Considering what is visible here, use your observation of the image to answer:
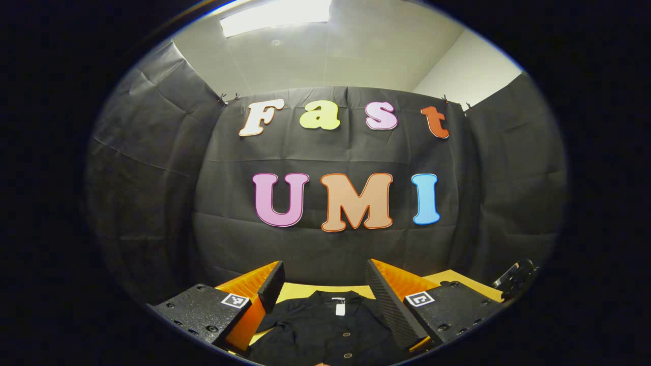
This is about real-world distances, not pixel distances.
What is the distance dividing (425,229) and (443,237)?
11.9 cm

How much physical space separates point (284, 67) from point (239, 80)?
78.3 centimetres

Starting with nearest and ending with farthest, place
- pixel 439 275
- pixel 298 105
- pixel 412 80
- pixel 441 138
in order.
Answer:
pixel 439 275, pixel 441 138, pixel 298 105, pixel 412 80

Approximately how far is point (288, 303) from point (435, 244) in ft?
2.355

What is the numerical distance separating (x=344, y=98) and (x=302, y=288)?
1.190 m

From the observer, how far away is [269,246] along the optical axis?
0.705 meters

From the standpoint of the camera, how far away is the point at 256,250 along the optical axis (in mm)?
701

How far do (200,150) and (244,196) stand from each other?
0.504 metres

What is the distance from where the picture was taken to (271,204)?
0.758 metres

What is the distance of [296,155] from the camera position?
0.797 m

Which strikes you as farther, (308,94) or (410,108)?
(308,94)

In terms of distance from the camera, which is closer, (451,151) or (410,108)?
(451,151)

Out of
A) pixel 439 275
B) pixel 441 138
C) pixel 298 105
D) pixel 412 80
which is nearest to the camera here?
pixel 439 275

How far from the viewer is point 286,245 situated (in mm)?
702

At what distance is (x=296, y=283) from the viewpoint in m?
0.661

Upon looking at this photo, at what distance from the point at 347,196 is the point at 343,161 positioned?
189mm

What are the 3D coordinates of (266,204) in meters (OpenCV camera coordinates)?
(-0.294, 0.108, 0.760)

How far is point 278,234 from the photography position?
28.18 inches

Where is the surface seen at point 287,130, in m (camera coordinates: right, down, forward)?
(-0.212, -0.350, 0.843)

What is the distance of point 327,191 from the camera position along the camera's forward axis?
0.724 meters

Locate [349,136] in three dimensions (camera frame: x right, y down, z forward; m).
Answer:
(0.124, -0.279, 0.784)

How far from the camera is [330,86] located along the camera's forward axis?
893 millimetres

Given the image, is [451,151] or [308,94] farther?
[308,94]
